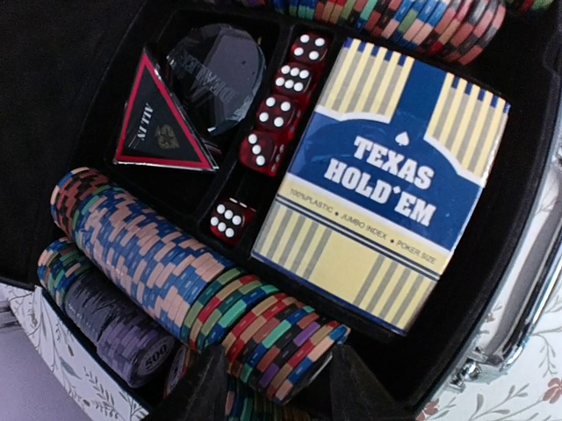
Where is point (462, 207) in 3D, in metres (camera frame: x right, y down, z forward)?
(0.061, 0.000, 0.086)

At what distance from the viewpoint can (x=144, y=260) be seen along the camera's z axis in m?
0.105

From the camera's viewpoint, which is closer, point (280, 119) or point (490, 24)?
point (490, 24)

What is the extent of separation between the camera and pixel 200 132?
0.126m

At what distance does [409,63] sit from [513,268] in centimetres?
9.6

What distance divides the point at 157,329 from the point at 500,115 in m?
0.159

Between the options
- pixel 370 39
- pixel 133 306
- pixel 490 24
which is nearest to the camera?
pixel 490 24

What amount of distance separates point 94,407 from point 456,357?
0.265m

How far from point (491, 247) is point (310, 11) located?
10.9 cm

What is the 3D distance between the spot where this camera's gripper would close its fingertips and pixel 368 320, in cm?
3.4

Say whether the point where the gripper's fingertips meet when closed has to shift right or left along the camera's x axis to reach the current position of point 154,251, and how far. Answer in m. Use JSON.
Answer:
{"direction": "left", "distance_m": 0.048}

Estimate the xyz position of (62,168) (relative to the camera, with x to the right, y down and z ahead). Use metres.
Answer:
(-0.118, -0.021, 0.134)

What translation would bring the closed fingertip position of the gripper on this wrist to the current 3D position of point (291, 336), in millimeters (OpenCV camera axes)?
(4, -10, -3)

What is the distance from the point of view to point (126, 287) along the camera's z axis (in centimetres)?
10.8

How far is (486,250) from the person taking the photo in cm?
7.8

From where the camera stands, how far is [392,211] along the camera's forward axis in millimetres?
94

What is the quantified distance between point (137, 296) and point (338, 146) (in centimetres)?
9.4

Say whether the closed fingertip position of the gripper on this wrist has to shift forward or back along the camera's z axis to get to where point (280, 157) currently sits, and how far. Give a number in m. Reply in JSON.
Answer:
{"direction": "forward", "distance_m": 0.024}

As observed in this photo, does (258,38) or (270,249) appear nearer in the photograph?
(270,249)

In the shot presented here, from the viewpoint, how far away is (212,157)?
0.416ft

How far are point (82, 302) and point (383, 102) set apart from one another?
0.158 metres

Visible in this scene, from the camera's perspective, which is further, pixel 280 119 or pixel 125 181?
pixel 125 181

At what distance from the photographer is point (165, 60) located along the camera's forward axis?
0.118m

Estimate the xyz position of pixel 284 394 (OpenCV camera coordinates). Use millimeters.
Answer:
(2, 63, 87)

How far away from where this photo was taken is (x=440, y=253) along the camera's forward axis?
0.291 ft

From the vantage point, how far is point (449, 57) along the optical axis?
8.8 centimetres

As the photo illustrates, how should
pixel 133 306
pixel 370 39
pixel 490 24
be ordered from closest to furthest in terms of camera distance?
pixel 490 24 → pixel 370 39 → pixel 133 306
